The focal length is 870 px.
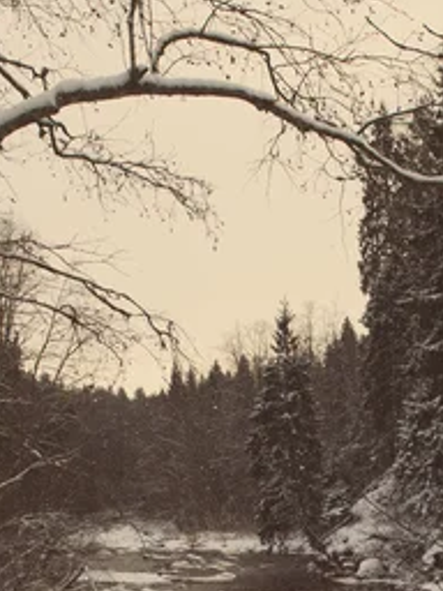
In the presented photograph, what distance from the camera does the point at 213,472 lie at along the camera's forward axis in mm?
59810

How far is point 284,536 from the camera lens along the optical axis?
43.1m

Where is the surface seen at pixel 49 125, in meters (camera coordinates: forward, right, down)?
(3.38, -0.62, -0.60)

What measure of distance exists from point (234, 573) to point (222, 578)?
5.52 ft

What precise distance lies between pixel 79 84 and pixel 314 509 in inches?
1502

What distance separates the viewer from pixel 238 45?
133 inches

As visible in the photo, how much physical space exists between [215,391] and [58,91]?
62.0 metres

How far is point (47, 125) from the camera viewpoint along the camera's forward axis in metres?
3.37

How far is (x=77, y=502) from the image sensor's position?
12466mm

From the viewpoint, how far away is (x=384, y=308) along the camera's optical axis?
3594 mm

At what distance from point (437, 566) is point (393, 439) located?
34.7 meters

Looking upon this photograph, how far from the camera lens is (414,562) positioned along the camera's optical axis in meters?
2.33

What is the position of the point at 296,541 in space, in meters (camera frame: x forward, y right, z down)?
(42.37, 3.74, 12.40)

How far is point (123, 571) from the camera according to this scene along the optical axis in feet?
108

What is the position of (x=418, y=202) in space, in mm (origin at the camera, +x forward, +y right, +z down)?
(3564, 807, -375)

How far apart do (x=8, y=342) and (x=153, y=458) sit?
5310 centimetres

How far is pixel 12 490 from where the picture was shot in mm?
5070
